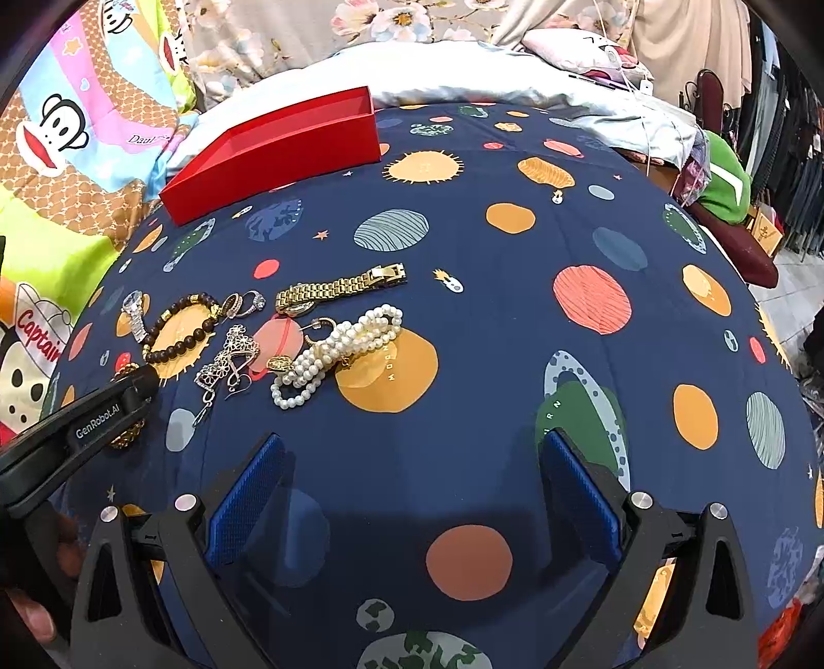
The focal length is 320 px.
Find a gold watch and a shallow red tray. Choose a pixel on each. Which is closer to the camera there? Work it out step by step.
Gold watch: pixel (298, 298), depth ≈ 16.5 cm
Shallow red tray: pixel (330, 133), depth ≈ 23.2 cm
Comparison: 16.5 < 23.2
Closer to the camera: gold watch
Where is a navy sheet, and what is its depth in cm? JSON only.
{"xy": [562, 296], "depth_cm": 15.4}
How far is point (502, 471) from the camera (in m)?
0.111
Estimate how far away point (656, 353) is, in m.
0.128
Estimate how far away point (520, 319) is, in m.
0.149
